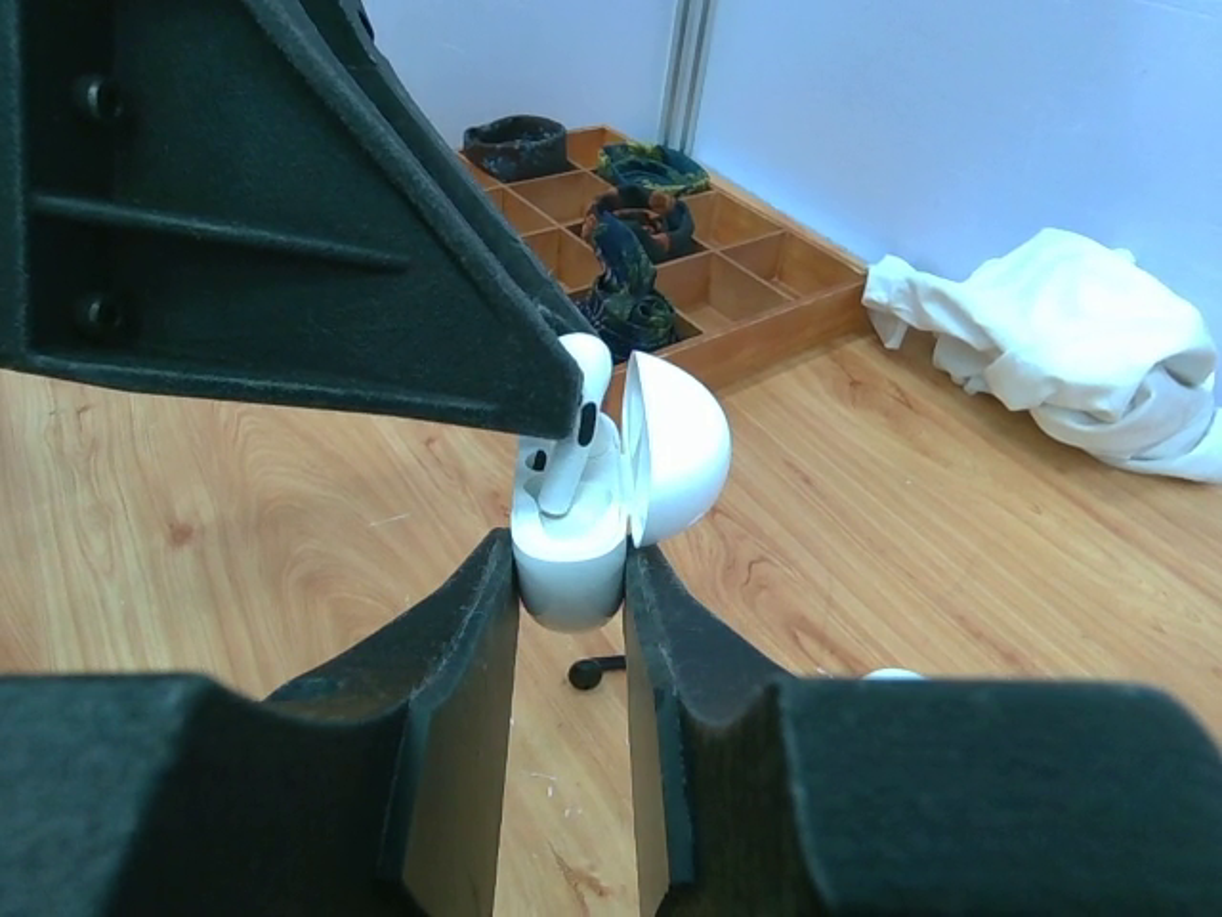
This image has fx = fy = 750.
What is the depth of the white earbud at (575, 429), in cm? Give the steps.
Real span ~ 3.1 cm
Edge pixels: (565, 515), (588, 335)
Apparent span = sqrt((588 - 565)**2 + (515 - 335)**2) = 181 px
Depth = focal length * real span / apparent span = 750 * 3.1 / 181 = 12.8 cm
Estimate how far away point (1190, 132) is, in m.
0.48
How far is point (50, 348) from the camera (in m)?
0.10
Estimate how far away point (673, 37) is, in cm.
80.3
